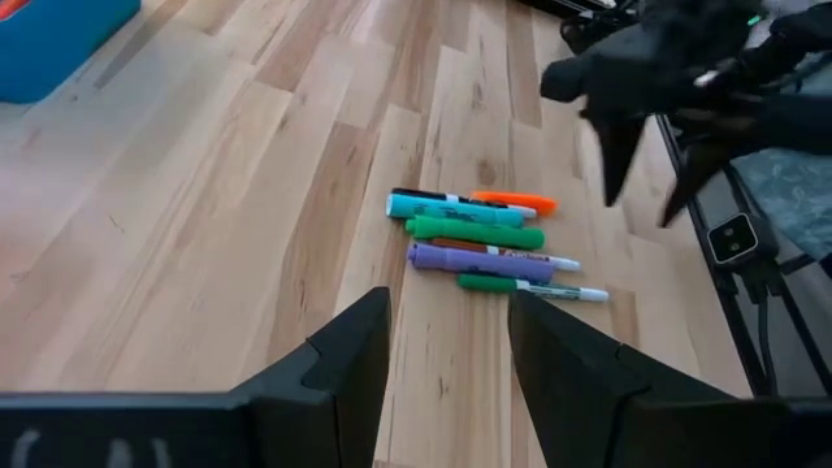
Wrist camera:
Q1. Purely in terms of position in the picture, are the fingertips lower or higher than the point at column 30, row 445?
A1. The fingertips are higher in the picture.

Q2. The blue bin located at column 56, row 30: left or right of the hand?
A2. Going by the photo, left.

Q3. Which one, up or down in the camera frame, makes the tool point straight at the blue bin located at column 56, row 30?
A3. Should be up.

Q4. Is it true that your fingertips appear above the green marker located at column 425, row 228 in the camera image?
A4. No.

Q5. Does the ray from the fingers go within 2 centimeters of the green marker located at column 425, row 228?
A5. no

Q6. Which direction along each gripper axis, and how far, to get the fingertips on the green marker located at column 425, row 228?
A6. Shift 0.5 centimeters to the left, 5.2 centimeters down and 22.2 centimeters forward.

